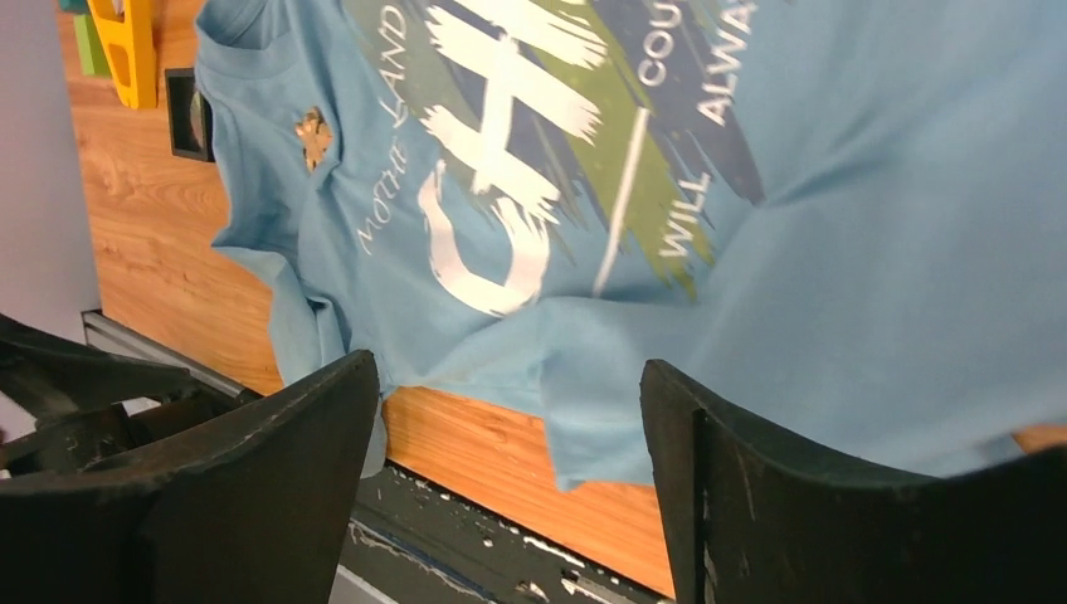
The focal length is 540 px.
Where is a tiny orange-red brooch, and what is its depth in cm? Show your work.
Pixel: (311, 136)
Edge pixels: (307, 111), (323, 161)
Size in the image = sqrt((323 - 307)**2 + (161 - 111)**2) = 52 px
Physical size ~ 3.5 cm
Depth = focal length * physical size / size in the image = 540 * 3.5 / 52 = 36.3 cm
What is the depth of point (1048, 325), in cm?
18.6
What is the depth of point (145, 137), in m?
0.513
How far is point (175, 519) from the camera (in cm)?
6.6
